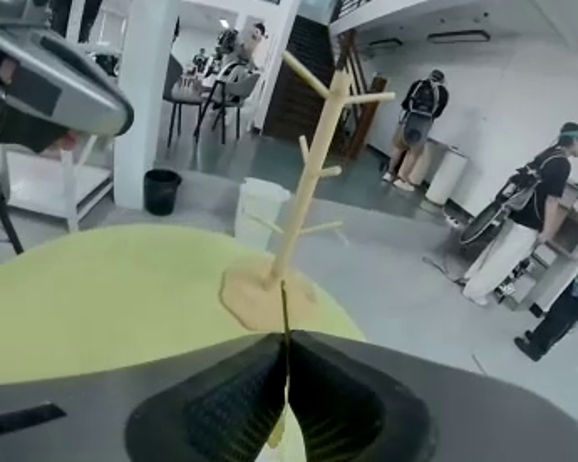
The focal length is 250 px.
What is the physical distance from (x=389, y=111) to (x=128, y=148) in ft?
16.041

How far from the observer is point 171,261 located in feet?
1.355

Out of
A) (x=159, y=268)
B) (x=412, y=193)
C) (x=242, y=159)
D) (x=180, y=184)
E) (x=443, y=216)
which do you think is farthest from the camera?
(x=412, y=193)

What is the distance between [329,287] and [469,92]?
11.414 ft

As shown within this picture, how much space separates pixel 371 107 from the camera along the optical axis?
10.953 ft

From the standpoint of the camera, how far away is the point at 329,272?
1.807 meters

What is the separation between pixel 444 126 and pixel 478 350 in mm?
3247

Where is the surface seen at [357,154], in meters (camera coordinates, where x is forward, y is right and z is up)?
(3.747, 1.077, 1.184)

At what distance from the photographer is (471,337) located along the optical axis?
5.046 ft

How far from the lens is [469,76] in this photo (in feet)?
9.154

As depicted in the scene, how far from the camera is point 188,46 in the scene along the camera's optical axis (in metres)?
5.652

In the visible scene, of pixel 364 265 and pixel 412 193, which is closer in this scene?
pixel 364 265

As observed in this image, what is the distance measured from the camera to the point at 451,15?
239.7cm

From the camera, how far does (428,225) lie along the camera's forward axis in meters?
2.321

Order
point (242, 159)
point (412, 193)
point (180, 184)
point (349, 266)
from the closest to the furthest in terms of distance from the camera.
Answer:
point (180, 184)
point (349, 266)
point (242, 159)
point (412, 193)

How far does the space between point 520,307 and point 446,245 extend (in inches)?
39.28

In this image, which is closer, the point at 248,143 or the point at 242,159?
the point at 242,159

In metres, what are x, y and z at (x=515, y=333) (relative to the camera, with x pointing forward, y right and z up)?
(1.642, 1.884, -0.916)

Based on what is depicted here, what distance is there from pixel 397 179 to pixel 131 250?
3373mm

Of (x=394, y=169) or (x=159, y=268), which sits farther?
(x=394, y=169)

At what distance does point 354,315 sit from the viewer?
1.516 metres

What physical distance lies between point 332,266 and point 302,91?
10.238ft

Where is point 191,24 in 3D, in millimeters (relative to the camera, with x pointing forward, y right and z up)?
(5286, -2681, 5525)
